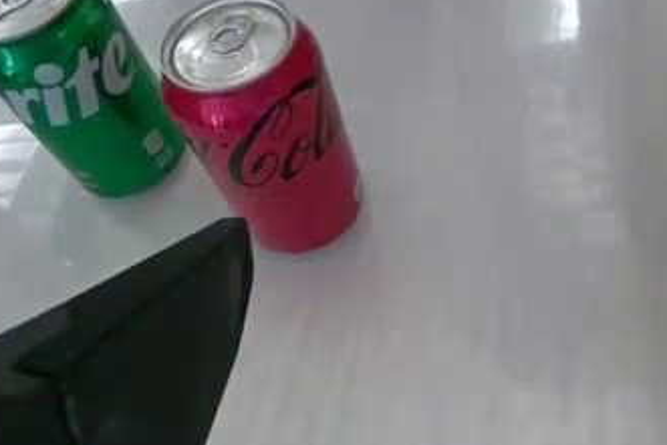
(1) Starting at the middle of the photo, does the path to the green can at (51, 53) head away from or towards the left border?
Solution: Towards
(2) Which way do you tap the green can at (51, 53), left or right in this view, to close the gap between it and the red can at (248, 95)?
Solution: Right
